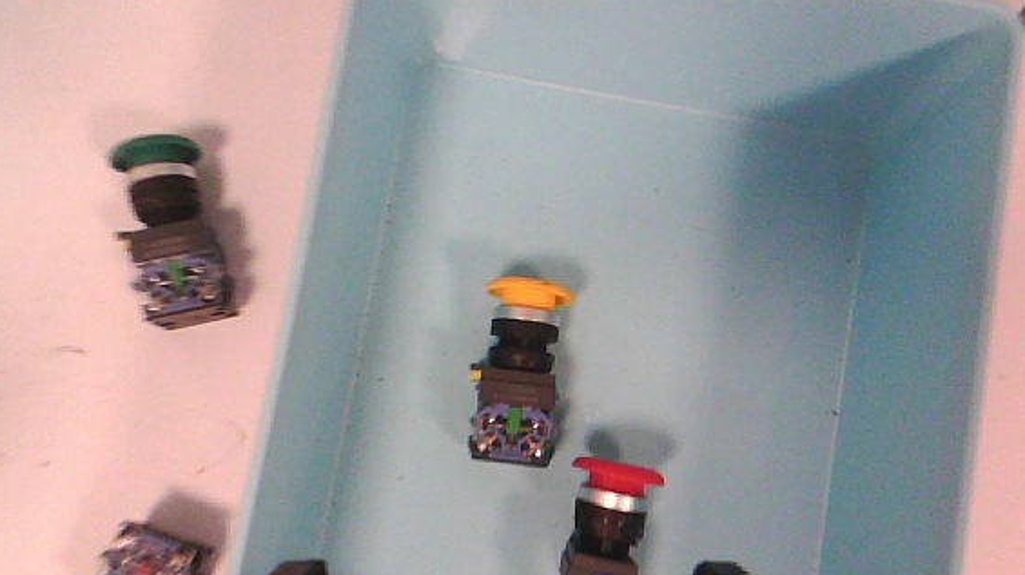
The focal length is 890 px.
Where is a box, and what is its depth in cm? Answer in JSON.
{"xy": [755, 178], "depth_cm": 41.0}
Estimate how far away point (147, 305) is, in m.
0.384
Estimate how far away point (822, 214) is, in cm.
40.9
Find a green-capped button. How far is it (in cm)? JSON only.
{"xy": [146, 149], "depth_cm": 37.6}
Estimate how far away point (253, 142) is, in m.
0.413
